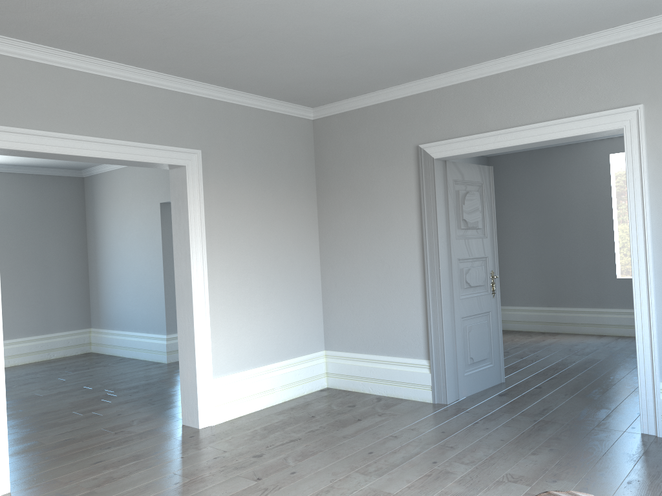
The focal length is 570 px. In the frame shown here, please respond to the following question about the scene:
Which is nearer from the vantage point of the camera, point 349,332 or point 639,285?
point 639,285

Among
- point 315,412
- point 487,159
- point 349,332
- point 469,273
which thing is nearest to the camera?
point 315,412

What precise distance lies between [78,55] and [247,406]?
298cm

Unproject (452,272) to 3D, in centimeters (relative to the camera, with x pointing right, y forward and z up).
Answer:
(105, 494, -25)

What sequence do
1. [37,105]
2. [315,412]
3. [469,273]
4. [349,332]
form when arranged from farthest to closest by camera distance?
[349,332] → [469,273] → [315,412] → [37,105]

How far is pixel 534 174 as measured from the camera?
27.4 ft

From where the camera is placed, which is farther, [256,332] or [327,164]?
[327,164]

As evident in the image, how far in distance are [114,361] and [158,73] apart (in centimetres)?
476

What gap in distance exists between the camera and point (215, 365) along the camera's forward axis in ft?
15.3

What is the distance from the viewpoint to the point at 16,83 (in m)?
3.58

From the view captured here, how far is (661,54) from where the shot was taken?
3.75 meters

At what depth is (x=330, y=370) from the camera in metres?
5.59

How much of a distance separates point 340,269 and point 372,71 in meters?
1.91

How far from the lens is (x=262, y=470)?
356 cm

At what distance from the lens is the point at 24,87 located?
142 inches

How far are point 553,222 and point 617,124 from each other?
4.48 metres

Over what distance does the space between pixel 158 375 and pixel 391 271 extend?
3.20 metres

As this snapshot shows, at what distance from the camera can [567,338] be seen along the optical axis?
768 cm

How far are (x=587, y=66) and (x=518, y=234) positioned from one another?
4.71m

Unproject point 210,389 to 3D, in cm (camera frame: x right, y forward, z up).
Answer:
(-96, 455, -116)

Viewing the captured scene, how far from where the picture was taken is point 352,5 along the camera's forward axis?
3283mm

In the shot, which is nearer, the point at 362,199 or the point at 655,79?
the point at 655,79

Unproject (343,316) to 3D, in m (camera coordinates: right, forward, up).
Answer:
(0.12, 5.52, -0.69)
